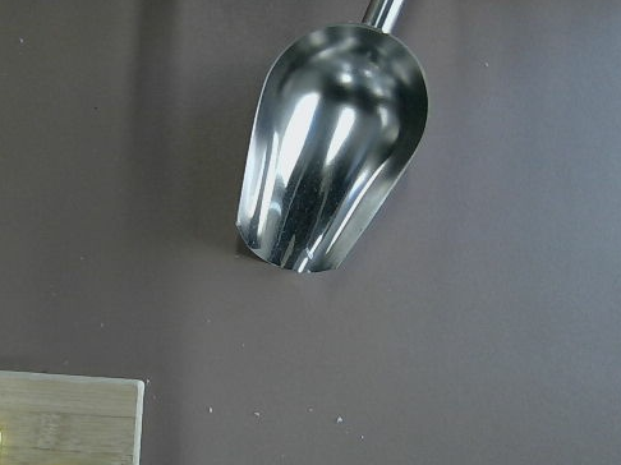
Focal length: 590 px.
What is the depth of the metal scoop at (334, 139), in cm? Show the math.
Actual span ≈ 16.3 cm
Edge pixels: (302, 272), (369, 2)
Apparent span = sqrt((369 - 302)^2 + (272 - 2)^2) = 278 px
Depth = focal length * actual span / apparent span = 590 * 16.3 / 278 = 34.6 cm
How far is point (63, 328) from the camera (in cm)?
37.3
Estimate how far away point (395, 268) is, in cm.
37.7
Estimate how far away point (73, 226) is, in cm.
37.7
